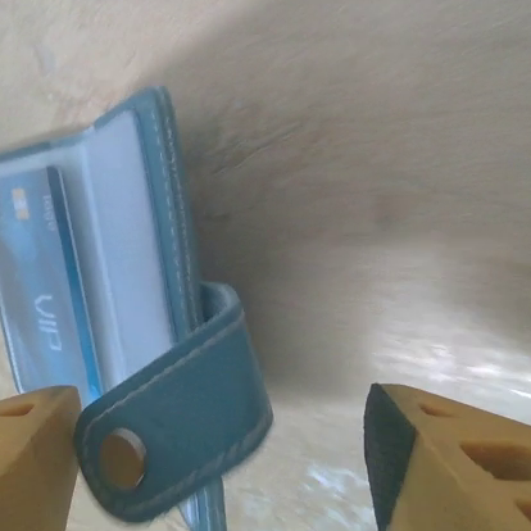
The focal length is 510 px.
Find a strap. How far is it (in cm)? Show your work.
Pixel: (200, 396)
Edges: (100, 503), (250, 345)
Span in pixels = √((250 − 100)² + (503 − 345)²) = 218 px
Physical span ≈ 3.8 cm
Depth = focal length × physical span ÷ span in pixels = 510 × 3.8 ÷ 218 = 8.9 cm
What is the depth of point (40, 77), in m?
0.18
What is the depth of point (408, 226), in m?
0.12
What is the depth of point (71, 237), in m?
0.16
